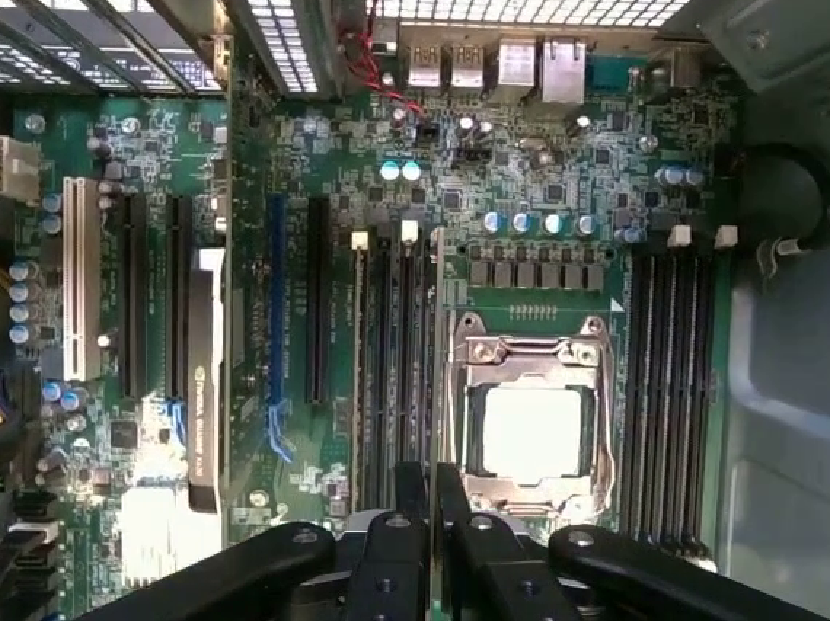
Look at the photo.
For my lab report, what is the width of the CPU socket?
a. 3.9 cm
b. 2.1 cm
c. 7.2 cm
d. 1.1 cm
Answer: c. 7.2 cm
I want to know how far the motherboard at pixel [434, 279] is from the CPU socket at pixel [527, 400].
a. 12.3 cm
b. 3.7 cm
c. 6.7 cm
Answer: c. 6.7 cm
Camera-to-CPU socket range?
a. 25.3 cm
b. 52.2 cm
c. 5.9 cm
d. 12.2 cm
Answer: a. 25.3 cm
